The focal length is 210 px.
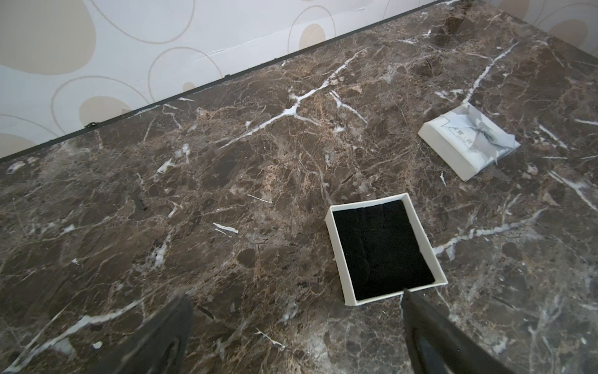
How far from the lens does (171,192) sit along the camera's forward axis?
0.715ft

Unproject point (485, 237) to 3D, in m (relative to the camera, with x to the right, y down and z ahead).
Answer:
(0.184, 0.048, 0.203)

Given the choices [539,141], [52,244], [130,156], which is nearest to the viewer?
[52,244]

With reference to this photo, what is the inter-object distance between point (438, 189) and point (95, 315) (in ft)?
1.095

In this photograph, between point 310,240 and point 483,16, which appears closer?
point 310,240

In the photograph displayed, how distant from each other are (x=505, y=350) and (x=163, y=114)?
40.4 centimetres

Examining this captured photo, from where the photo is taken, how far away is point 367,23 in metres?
0.416

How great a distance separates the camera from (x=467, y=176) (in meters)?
0.228

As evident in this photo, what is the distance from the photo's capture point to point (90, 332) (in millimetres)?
162

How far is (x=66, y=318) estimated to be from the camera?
165 millimetres

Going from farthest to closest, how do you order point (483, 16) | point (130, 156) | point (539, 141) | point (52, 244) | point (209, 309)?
point (483, 16)
point (539, 141)
point (130, 156)
point (52, 244)
point (209, 309)

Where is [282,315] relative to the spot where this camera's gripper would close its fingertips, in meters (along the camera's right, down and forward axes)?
(-0.011, 0.048, 0.075)

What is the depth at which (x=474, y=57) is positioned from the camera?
341 mm

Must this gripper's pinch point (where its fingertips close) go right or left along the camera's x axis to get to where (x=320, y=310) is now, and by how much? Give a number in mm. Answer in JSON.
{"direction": "right", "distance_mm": 19}

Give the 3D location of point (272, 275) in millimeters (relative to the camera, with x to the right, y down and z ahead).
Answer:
(-21, 74, 184)

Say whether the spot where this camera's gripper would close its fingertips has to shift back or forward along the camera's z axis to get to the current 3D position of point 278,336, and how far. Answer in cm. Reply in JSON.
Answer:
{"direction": "forward", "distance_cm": 6.8}

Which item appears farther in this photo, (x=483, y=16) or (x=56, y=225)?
(x=483, y=16)

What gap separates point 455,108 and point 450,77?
9.2cm

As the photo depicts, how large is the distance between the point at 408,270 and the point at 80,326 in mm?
261

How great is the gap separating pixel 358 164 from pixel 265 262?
0.466 feet

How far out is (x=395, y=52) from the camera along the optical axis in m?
0.343

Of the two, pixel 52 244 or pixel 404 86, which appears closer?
pixel 52 244

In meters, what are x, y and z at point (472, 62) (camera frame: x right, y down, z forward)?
(0.281, -0.183, 0.334)

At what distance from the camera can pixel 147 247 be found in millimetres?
192

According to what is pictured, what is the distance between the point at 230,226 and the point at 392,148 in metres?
0.201

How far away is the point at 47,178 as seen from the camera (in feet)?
0.728

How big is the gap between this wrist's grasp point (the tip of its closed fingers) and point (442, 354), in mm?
55
